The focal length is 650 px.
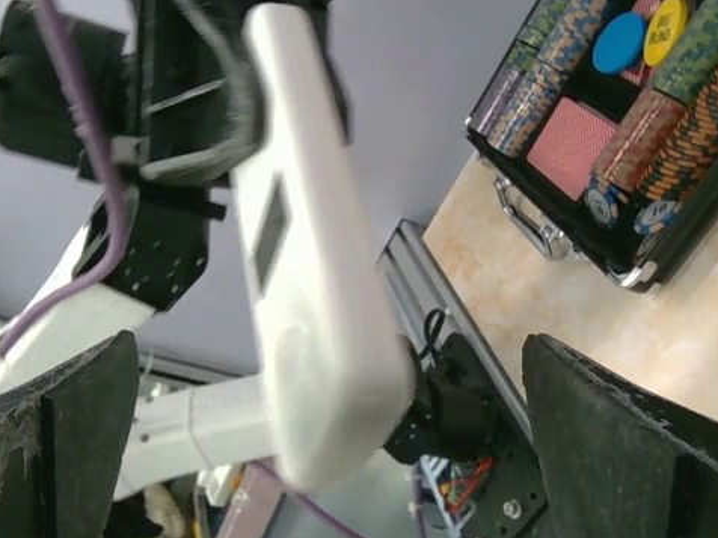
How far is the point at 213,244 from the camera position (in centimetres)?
76.3

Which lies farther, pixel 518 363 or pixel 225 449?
pixel 518 363

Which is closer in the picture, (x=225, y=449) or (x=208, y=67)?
(x=208, y=67)

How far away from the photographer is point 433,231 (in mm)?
739

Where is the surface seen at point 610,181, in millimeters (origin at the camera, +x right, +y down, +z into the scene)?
(179, -62, 466)

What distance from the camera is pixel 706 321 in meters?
0.418

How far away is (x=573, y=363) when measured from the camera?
12.2 centimetres

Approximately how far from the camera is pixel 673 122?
1.448 ft

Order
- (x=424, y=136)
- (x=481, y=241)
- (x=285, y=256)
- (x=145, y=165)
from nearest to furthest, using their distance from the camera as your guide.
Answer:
(x=285, y=256) < (x=145, y=165) < (x=481, y=241) < (x=424, y=136)

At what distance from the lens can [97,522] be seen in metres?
0.122

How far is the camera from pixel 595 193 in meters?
0.488

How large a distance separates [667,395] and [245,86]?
1.209ft

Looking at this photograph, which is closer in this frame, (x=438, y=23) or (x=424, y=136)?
(x=438, y=23)

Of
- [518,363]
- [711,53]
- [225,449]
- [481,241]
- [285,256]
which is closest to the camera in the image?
[285,256]

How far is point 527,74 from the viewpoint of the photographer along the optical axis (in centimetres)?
58.9

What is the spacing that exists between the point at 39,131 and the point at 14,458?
26.0 centimetres

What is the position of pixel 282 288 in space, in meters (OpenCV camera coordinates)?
(-0.018, 0.005, 0.153)

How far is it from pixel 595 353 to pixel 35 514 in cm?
45.3

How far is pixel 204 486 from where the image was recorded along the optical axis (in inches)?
38.36

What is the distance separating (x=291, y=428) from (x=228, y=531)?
2.582ft

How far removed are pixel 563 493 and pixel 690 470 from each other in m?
0.047

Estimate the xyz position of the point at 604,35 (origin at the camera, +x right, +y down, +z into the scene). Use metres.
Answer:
(0.204, -0.195, 0.540)

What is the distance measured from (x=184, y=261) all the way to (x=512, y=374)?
0.320m
